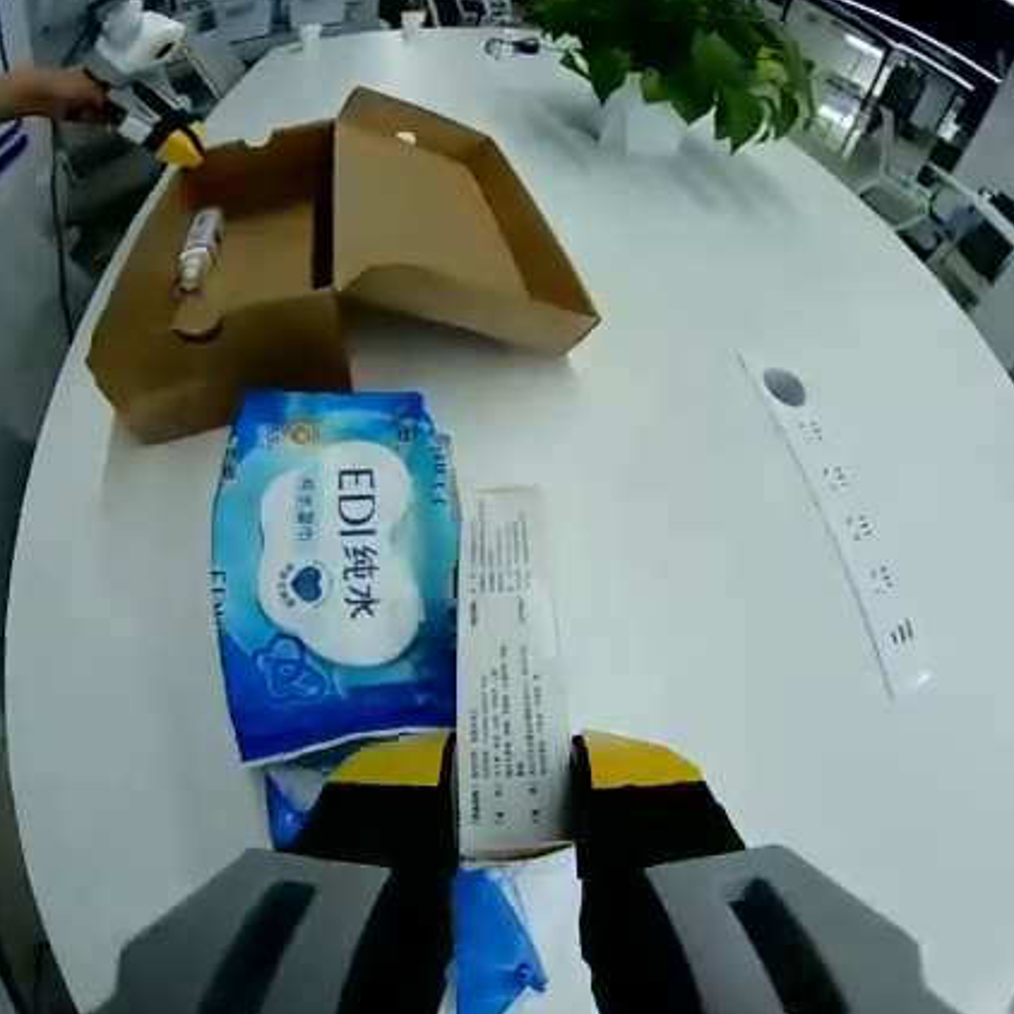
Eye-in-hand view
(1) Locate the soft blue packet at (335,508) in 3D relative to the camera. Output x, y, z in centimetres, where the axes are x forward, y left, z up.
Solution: [22.4, 8.4, 0.2]
